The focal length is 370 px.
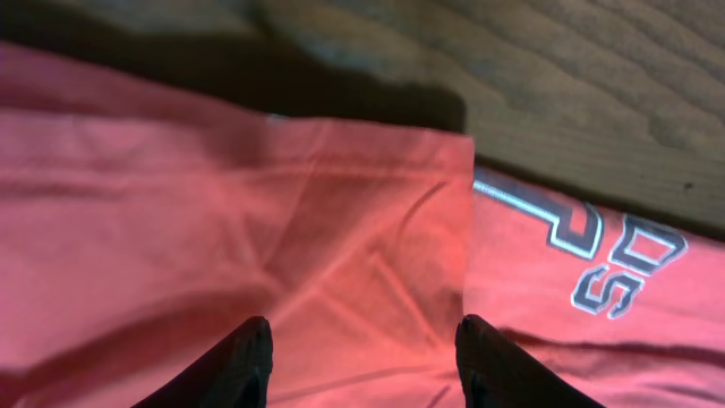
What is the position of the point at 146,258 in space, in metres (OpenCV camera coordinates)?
(-0.089, 0.022, 0.149)

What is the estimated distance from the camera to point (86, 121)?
12.5 centimetres

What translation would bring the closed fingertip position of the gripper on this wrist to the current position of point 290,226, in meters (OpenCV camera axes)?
(-0.031, -0.025, 0.060)

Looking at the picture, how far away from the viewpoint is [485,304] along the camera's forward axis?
206 millimetres

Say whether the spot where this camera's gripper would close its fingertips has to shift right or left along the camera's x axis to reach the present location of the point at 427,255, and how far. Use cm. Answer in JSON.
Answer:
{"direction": "right", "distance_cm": 3.1}

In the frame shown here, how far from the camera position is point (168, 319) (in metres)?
0.163

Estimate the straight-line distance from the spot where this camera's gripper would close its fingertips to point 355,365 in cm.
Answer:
11.2

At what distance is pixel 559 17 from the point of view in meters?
0.151

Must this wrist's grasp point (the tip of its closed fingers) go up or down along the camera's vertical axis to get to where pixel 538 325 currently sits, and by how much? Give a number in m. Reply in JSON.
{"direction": "down", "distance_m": 0.039}

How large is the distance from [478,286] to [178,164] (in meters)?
0.157

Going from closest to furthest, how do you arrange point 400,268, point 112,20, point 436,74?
point 112,20, point 436,74, point 400,268

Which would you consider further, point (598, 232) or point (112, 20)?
point (598, 232)

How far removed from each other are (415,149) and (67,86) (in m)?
0.125

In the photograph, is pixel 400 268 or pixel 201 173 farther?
pixel 400 268

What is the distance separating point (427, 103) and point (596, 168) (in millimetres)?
101

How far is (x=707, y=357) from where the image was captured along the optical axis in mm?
259

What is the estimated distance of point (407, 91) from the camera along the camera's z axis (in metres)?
0.153

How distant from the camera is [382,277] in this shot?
173 mm

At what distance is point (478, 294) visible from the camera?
202 millimetres

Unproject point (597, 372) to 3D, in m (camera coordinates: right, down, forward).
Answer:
(0.153, 0.110, 0.239)

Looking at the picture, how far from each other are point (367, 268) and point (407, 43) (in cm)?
9.7

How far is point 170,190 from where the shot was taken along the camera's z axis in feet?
0.459

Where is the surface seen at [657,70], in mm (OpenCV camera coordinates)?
(137, -63, 170)

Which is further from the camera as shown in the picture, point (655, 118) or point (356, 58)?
point (655, 118)

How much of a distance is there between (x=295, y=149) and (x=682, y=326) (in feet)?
0.918

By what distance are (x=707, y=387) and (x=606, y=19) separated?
0.282m

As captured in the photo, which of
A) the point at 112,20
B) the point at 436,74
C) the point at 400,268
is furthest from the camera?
the point at 400,268
